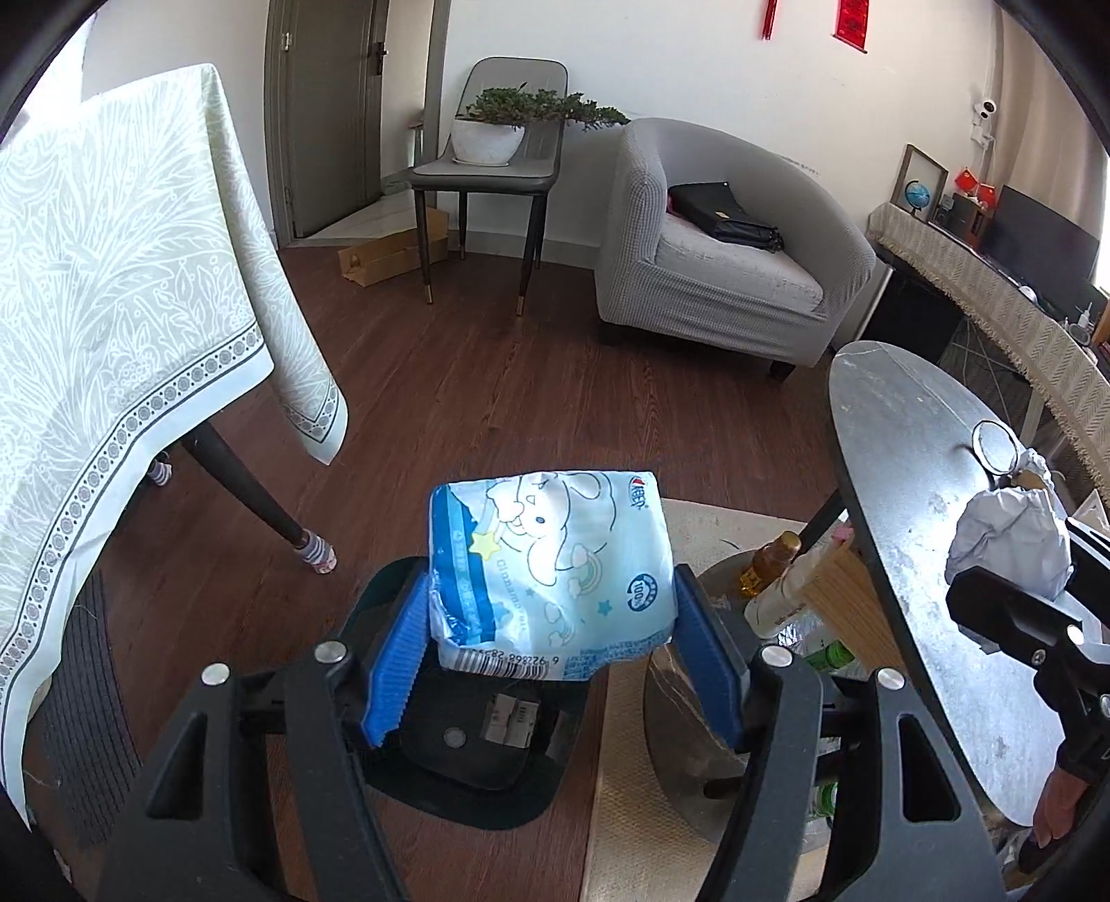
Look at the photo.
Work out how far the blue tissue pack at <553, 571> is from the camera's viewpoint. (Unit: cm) About 11.6 centimetres from the camera.
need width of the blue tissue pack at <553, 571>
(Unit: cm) 6.7 centimetres wide.
